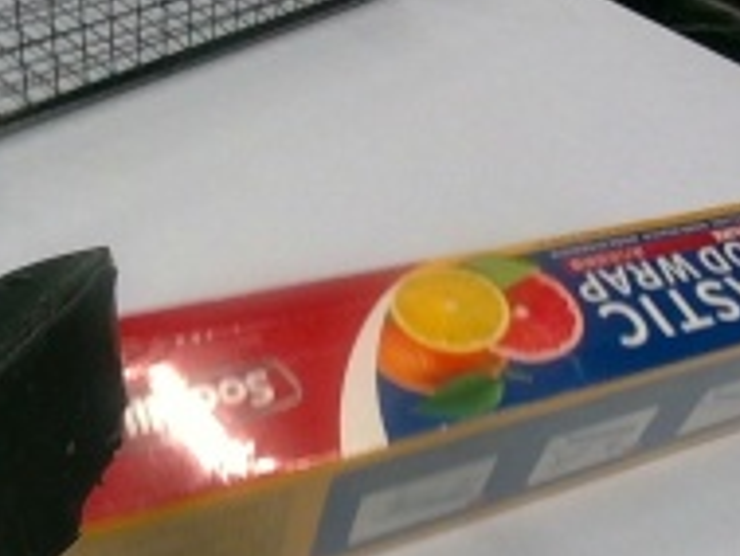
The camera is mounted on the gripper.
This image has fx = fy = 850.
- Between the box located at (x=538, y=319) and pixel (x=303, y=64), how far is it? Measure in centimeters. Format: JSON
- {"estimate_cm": 21.5}
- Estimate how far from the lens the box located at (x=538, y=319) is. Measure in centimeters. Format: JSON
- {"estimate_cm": 21.7}
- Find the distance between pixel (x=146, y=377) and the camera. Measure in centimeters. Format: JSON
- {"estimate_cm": 18.3}
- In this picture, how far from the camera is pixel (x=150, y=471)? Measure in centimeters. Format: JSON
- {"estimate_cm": 16.7}
